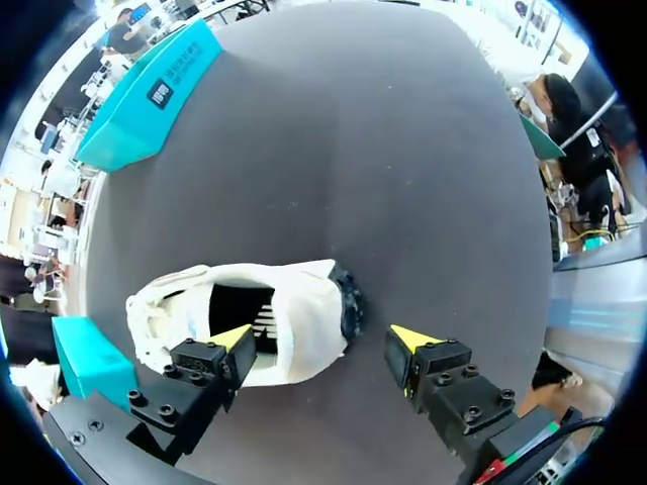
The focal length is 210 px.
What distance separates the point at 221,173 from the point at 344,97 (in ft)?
0.64

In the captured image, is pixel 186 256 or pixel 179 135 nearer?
pixel 186 256

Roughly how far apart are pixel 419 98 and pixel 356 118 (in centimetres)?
10.4

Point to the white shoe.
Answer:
(302,303)

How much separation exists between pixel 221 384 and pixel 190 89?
53.1 cm

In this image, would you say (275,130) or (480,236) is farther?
(275,130)

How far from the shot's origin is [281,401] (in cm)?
19.3

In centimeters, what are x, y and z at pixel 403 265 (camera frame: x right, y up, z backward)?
(8.0, -1.7, -19.7)

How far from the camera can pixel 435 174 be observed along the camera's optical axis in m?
0.20

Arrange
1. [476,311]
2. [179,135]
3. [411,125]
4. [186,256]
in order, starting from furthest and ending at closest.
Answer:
[179,135], [186,256], [411,125], [476,311]

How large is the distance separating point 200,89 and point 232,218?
349 millimetres

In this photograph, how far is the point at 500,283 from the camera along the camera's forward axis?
174mm

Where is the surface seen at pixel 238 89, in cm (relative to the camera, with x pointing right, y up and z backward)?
(-14.9, 28.1, -28.2)

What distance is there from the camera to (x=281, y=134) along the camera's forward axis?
0.24 m

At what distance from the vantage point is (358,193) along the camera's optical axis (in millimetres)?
216

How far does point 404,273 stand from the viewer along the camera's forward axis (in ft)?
0.64

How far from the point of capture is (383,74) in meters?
0.24

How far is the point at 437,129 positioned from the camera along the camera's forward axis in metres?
0.21
